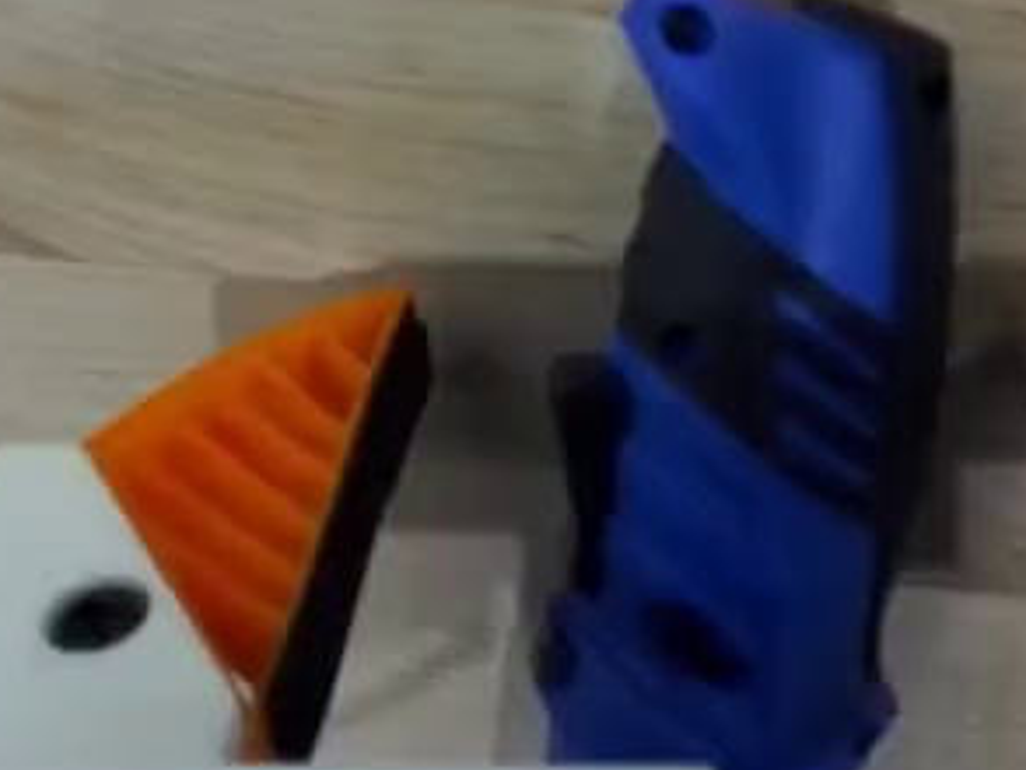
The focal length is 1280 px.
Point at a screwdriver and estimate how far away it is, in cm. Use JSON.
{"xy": [768, 379], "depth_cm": 17.0}
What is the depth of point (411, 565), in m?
0.217
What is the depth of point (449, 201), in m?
0.200
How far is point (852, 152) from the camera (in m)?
0.162
